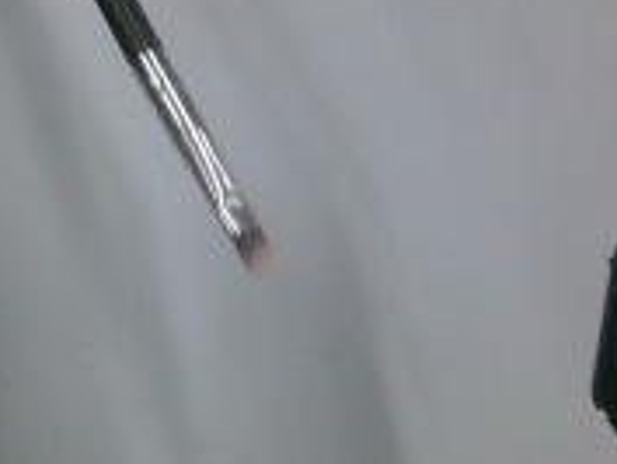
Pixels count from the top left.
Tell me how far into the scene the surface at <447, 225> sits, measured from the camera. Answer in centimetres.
about 17.6 cm

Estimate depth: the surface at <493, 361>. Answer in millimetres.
about 171 mm

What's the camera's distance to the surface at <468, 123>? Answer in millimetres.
about 182 mm

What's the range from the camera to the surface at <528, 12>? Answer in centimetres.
about 19.0 cm

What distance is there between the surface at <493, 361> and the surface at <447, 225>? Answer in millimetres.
about 31 mm

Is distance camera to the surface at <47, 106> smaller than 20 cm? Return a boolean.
true

